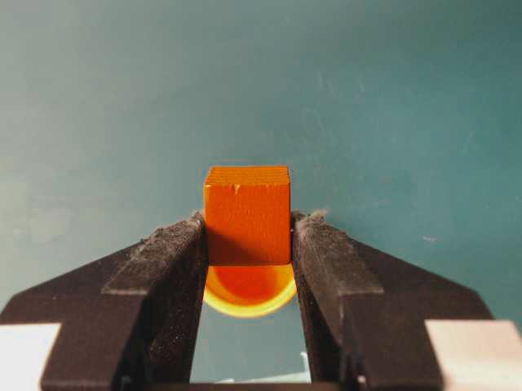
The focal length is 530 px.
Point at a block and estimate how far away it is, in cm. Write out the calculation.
Pixel: (247, 199)
Endpoints: (247, 167), (247, 265)
Apparent size = 265 - 167 = 98 px
True size ≈ 3.0 cm
Depth = focal length × true size / apparent size = 530 × 3.0 / 98 = 16.2 cm
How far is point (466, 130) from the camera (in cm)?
33.6
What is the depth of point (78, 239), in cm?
33.3
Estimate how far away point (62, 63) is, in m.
0.356
